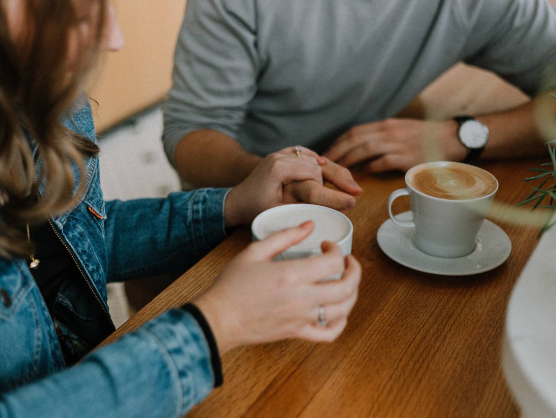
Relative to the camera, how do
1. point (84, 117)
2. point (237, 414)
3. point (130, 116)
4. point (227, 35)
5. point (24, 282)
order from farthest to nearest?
point (130, 116) → point (227, 35) → point (84, 117) → point (24, 282) → point (237, 414)

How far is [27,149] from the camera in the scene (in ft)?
1.80

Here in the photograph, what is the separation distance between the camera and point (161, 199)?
0.91m

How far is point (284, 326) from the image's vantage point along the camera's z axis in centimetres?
50

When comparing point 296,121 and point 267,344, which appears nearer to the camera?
point 267,344

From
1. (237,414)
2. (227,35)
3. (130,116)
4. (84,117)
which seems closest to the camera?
(237,414)

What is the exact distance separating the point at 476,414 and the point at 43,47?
22.5 inches

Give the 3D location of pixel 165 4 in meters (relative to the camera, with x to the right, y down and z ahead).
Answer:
(-0.82, -1.49, 3.50)

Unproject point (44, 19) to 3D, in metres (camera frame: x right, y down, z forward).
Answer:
(-0.23, -0.19, 0.48)

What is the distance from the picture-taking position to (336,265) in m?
0.51

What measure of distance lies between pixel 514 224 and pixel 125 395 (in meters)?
0.63

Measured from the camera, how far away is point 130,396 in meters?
0.44

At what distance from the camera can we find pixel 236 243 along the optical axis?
760 millimetres

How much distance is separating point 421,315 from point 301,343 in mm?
157

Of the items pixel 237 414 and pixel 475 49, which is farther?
pixel 475 49

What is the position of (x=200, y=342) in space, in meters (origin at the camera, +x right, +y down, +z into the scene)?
(-0.08, 0.13, 0.47)

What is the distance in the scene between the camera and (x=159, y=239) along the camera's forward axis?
33.9 inches

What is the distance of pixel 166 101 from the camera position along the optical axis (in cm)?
124

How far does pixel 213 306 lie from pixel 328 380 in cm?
15

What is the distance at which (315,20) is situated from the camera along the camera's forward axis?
1.15m

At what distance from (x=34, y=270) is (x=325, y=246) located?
0.46 meters

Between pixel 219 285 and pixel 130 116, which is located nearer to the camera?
pixel 219 285

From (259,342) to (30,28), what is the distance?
40 centimetres
